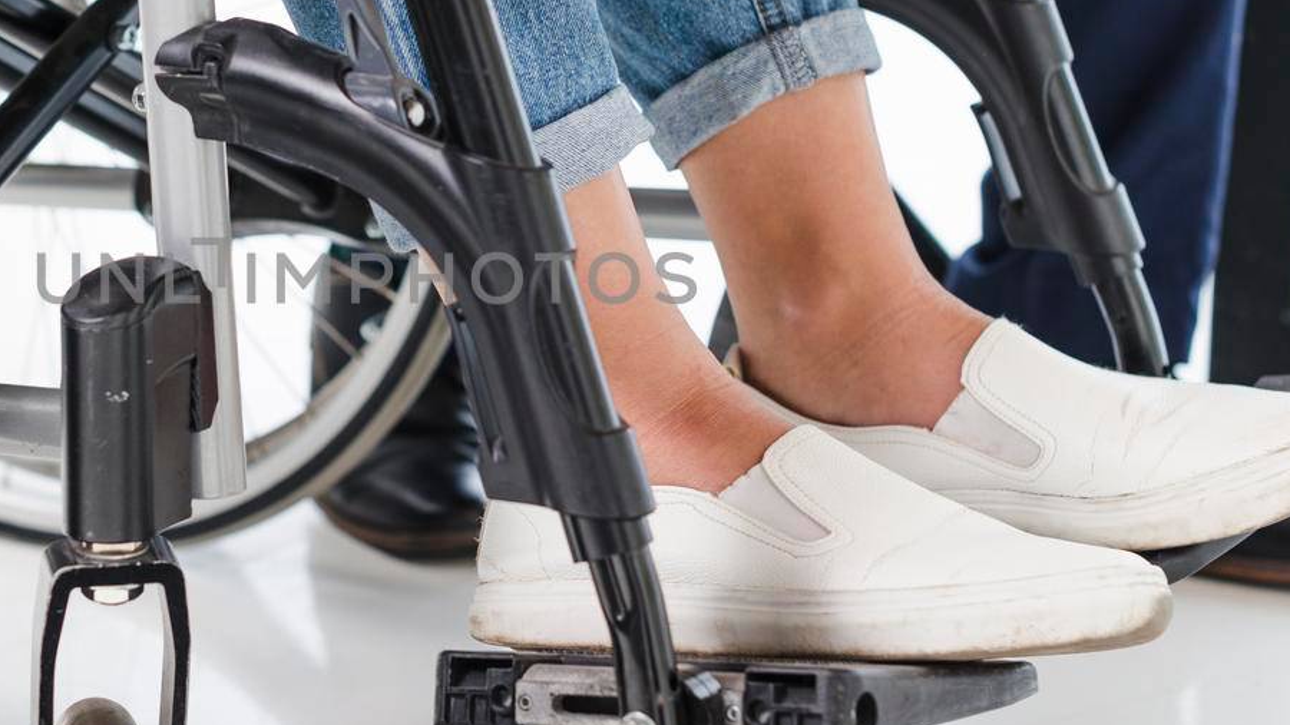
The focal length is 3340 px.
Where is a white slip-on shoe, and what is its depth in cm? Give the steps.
Position in the image: (823, 572)
Edge pixels: (486, 558), (1167, 592)
Span in pixels = sqrt((1167 - 486)^2 + (592 - 558)^2) = 682 px
True span: about 23.3 cm
Depth = focal length * true span / span in pixels = 3340 * 23.3 / 682 = 114.1 cm
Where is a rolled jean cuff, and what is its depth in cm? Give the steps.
Position in the image: (571, 148)
Edge pixels: (387, 239), (642, 116)
Span in pixels = sqrt((642 - 387)^2 + (239 - 116)^2) = 283 px
True span: about 9.6 cm
Depth = focal length * true span / span in pixels = 3340 * 9.6 / 283 = 113.3 cm
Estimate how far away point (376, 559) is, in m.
1.81
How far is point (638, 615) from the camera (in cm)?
108.9
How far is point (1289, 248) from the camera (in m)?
2.00
